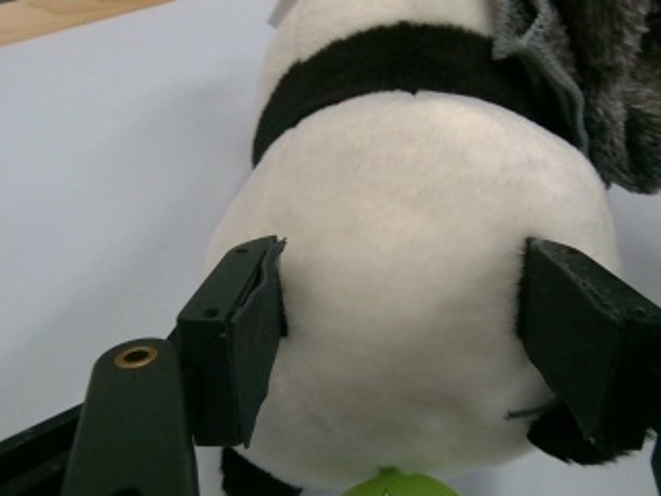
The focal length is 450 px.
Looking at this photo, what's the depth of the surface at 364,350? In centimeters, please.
Approximately 11.2 cm
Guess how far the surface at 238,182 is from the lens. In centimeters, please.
Approximately 25.6 cm
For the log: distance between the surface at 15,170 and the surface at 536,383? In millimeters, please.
Approximately 234 mm
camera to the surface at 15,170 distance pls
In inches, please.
Approximately 8.5 in
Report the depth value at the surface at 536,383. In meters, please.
Approximately 0.105 m
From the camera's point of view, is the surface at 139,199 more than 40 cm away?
Nope
